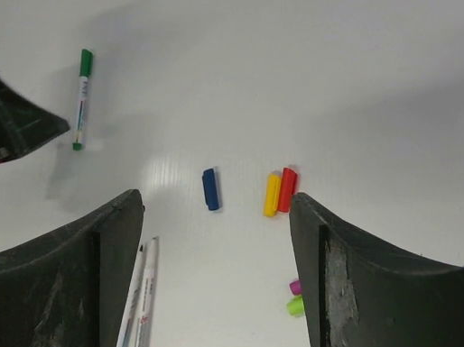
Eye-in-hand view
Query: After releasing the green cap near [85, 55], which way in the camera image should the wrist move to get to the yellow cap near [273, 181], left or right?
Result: Right.
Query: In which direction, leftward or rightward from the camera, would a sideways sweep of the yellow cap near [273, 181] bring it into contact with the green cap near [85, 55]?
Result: Leftward.
